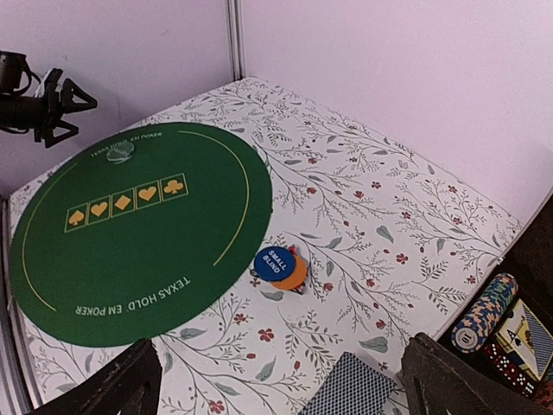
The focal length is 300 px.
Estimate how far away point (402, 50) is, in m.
0.43
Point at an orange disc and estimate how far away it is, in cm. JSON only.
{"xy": [298, 276], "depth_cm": 33.5}
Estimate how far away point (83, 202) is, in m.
0.44
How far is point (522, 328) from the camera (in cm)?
24.6
